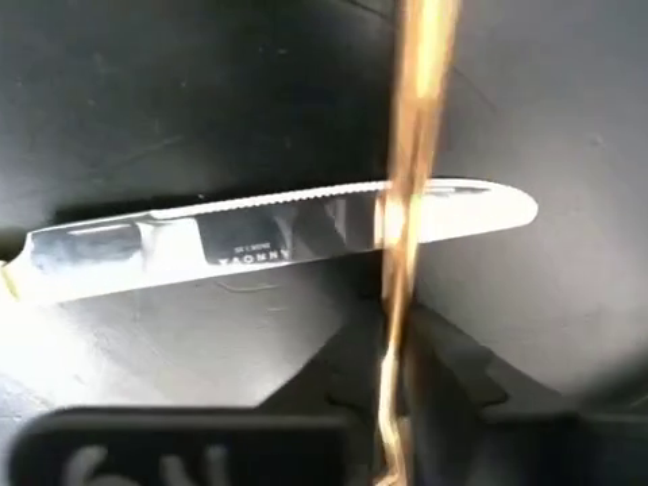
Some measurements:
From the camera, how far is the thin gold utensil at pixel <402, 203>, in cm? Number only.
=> 9.1
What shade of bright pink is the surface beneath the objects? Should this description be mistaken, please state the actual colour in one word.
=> Black
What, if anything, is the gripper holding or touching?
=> The gripper appears to be holding a thin, gold-coloured, stick-like object.
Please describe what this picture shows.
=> A shiny silver knife with a serrated edge lies on a dark surface, while a thin gold-coloured object extends across it from the gripper at the bottom of the view.
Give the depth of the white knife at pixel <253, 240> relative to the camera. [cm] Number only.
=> 9.1
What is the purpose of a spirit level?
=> A spirit level is used to check whether a surface is horizontal or vertical.
